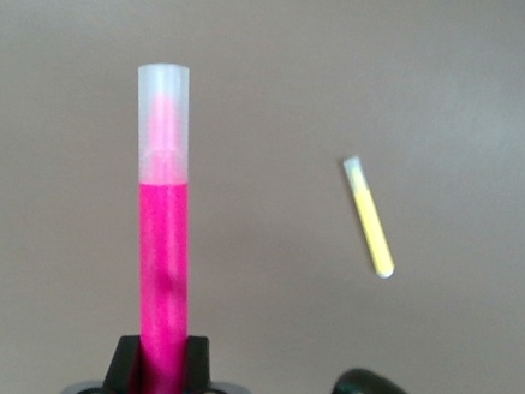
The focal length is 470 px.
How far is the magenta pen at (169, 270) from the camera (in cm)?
15.0
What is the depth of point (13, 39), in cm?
42.1
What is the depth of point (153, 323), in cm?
14.5
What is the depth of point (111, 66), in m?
0.43
